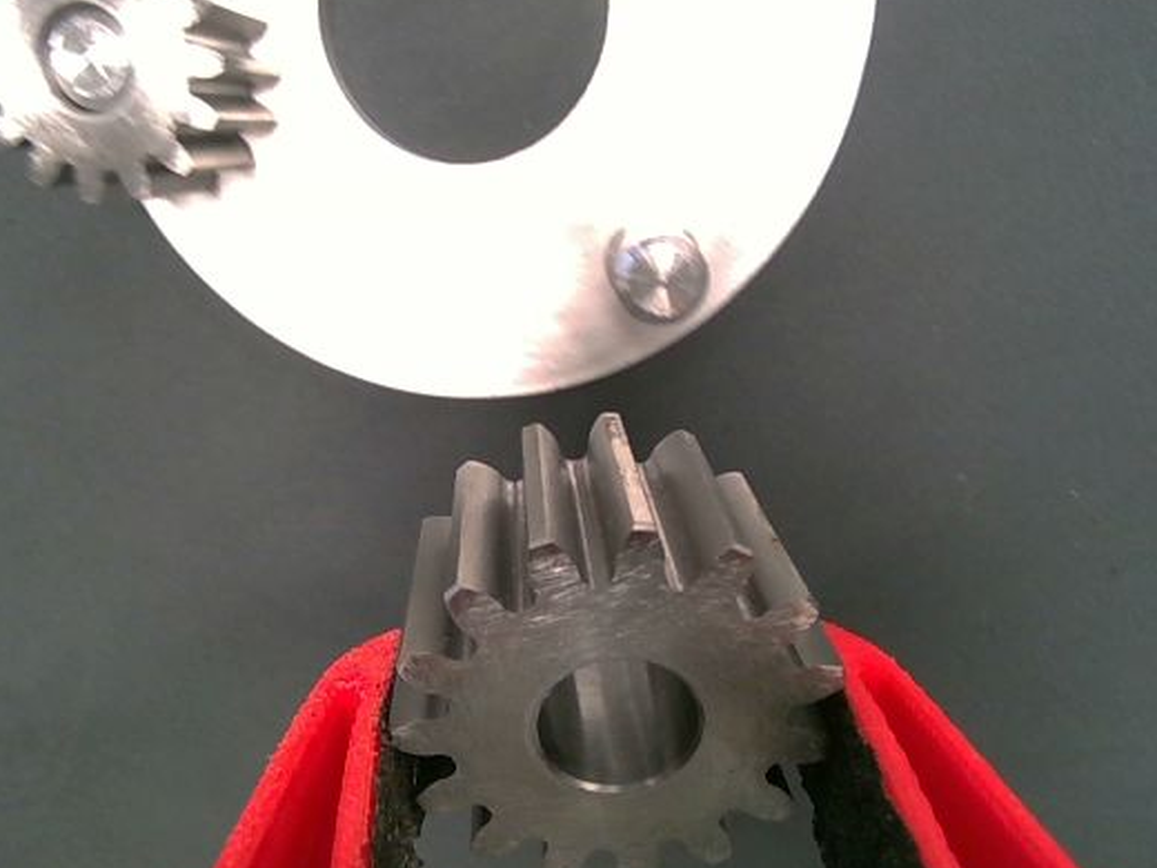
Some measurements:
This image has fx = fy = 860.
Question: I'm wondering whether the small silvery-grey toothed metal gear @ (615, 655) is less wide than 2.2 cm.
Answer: No

